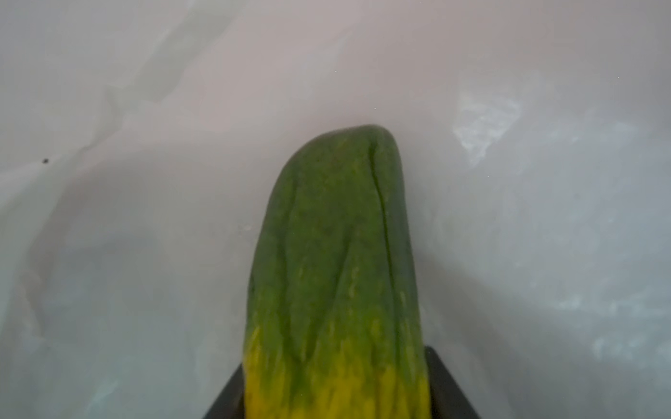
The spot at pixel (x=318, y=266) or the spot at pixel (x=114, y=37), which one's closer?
spot at pixel (x=318, y=266)
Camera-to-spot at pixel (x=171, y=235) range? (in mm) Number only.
141
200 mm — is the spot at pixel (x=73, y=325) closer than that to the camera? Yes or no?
Yes
